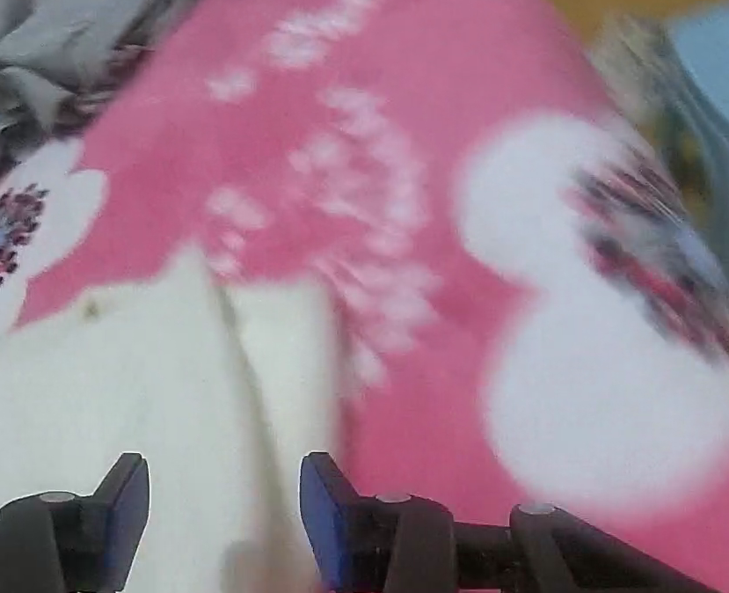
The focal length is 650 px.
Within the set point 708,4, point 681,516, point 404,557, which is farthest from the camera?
point 708,4

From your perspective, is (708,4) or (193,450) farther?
(708,4)

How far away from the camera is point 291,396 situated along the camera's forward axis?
26.5cm

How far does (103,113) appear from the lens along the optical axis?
0.532 metres

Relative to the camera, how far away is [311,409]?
0.257m

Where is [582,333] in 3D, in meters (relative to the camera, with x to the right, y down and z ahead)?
(0.084, 0.013, 0.243)

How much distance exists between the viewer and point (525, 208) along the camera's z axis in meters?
0.289

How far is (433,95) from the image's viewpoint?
1.182 ft

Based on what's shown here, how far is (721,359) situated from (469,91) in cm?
19.7

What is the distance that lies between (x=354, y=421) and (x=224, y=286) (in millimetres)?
107

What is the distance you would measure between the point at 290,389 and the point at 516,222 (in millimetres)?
121

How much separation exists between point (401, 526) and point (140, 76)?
0.548 meters

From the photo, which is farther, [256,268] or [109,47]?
[109,47]

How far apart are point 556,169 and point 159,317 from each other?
0.204 m

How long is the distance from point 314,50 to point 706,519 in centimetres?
37.1

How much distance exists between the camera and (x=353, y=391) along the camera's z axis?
0.262m

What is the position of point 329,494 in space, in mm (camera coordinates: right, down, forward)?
(-5, 33, 106)

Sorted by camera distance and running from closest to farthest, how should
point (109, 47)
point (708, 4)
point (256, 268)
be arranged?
point (256, 268), point (109, 47), point (708, 4)

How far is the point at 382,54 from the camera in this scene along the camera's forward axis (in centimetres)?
40.3

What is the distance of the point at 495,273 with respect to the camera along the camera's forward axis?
0.896 ft

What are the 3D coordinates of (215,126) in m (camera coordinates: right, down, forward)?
(-0.097, -0.115, 0.427)

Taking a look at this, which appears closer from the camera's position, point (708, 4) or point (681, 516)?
point (681, 516)

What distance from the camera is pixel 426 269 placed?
287 mm
